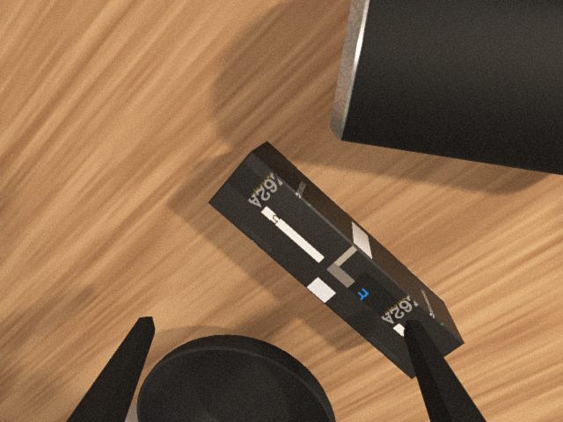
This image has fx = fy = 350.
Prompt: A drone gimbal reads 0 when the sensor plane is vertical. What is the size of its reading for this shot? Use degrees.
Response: 70

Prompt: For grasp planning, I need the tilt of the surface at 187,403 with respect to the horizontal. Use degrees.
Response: 30

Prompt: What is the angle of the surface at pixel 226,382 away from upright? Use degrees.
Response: 90

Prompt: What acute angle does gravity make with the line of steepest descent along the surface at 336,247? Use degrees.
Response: 90

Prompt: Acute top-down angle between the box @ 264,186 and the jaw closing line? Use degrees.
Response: 40

